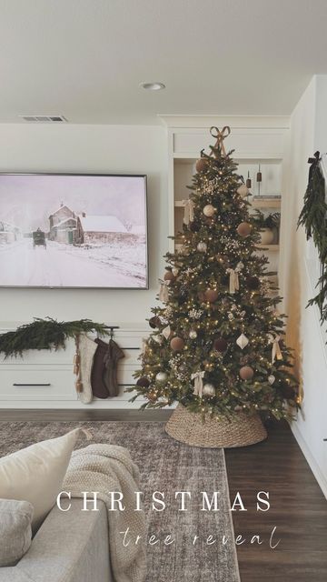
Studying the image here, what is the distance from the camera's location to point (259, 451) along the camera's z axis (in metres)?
3.19

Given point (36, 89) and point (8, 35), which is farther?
point (36, 89)

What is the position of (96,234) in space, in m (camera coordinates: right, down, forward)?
(-0.62, -0.52, 4.19)

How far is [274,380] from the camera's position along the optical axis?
126 inches

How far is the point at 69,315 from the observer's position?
4367mm

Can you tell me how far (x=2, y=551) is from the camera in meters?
1.02

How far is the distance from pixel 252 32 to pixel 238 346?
191 cm

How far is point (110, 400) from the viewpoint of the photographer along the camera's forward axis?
4.14 metres

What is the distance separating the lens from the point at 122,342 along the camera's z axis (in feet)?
13.4

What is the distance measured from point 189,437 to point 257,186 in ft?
7.78

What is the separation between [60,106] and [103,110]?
0.34 metres

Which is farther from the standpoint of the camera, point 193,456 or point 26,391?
point 26,391

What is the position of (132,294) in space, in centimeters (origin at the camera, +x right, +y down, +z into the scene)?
(-30, 3, 434)

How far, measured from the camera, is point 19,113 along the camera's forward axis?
3.84 metres

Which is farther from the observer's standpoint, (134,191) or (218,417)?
(134,191)

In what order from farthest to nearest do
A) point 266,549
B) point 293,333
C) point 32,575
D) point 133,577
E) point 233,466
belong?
point 293,333 → point 233,466 → point 266,549 → point 133,577 → point 32,575

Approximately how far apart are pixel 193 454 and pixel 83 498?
190 cm

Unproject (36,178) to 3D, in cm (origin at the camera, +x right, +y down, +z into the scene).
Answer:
(-116, -103, 415)

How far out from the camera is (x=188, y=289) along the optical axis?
10.6 ft

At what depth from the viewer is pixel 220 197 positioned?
3.23 meters

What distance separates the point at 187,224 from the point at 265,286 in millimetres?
729

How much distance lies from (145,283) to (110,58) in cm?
200

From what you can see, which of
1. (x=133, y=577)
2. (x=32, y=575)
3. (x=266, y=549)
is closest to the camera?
(x=32, y=575)
